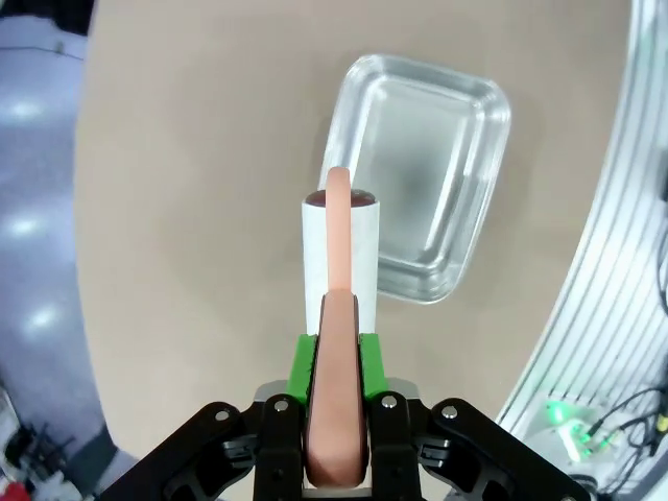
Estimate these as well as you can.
Is the surface at column 546, row 112 less than 200 mm from the camera? True or false?
Answer:
false
Along the viewing direction, how far away is the lint roller at column 339, row 245? Roughly is fine. Use a full sentence.
Answer:
The range from the camera to the lint roller at column 339, row 245 is 180 mm.
What's the range from the camera to the surface at column 265, row 287? Roughly is fine. Use a full sentence.
Answer:
The camera is separated from the surface at column 265, row 287 by 398 mm.
